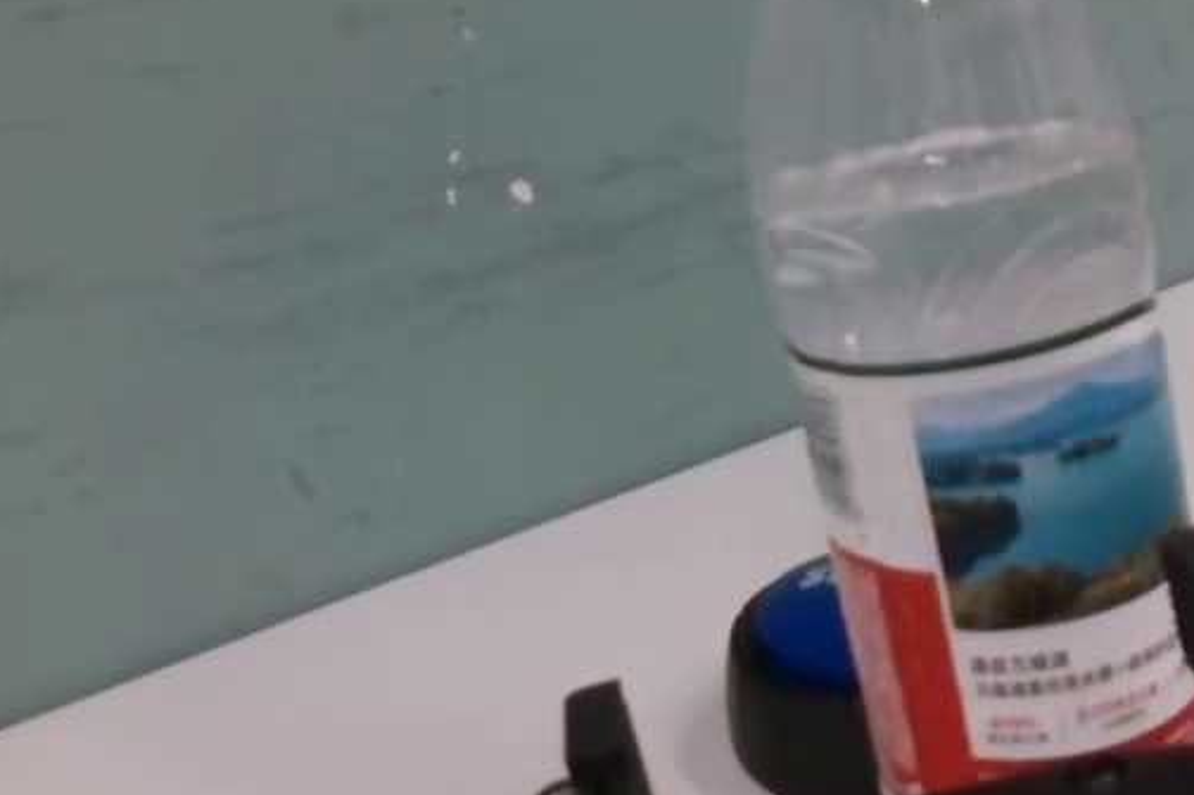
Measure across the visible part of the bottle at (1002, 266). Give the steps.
Actual size ~ 5.8 cm
Endpoints: (777, 307), (1153, 240)
Size in the image = sqrt((1153 - 777)**2 + (307 - 240)**2) = 382 px
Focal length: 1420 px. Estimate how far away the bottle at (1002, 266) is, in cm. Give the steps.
Distance from the camera = focal length * actual size / size in the image = 1420 * 5.8 / 382 = 21.6 cm
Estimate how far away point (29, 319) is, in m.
0.459
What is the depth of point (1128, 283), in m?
0.219
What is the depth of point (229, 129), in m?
0.471
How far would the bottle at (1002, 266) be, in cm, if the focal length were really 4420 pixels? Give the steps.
Distance from the camera = focal length * actual size / size in the image = 4420 * 5.8 / 382 = 67.1 cm
